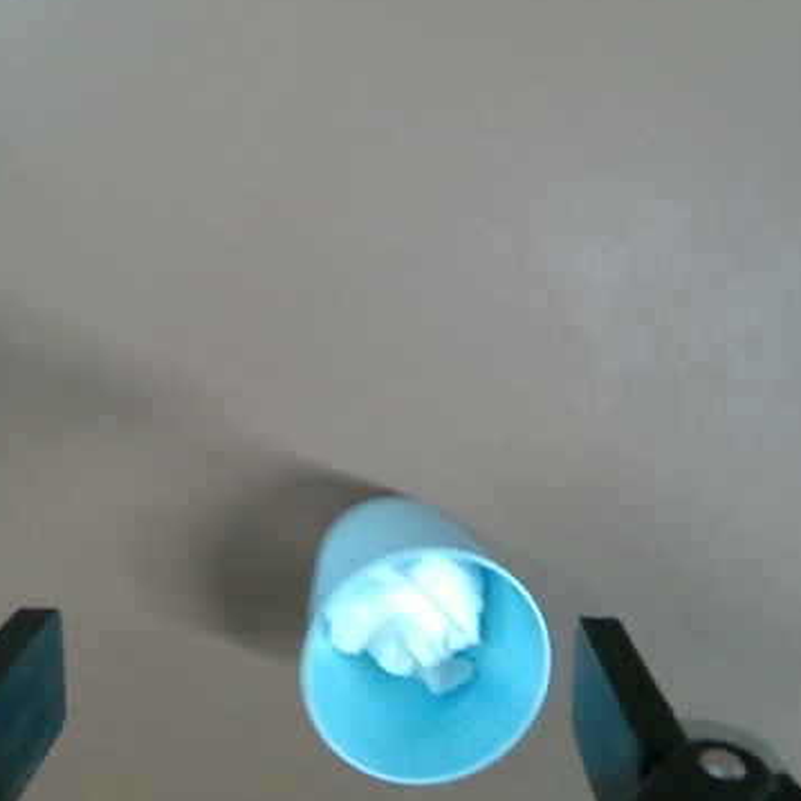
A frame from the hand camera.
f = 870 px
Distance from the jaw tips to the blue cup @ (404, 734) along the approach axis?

Approx. 0.103m

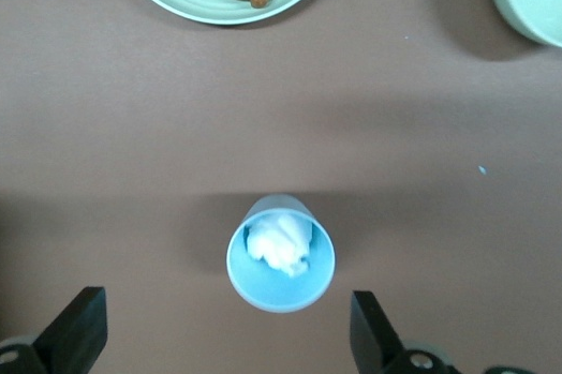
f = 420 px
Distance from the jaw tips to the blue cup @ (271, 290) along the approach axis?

Approx. 0.156m

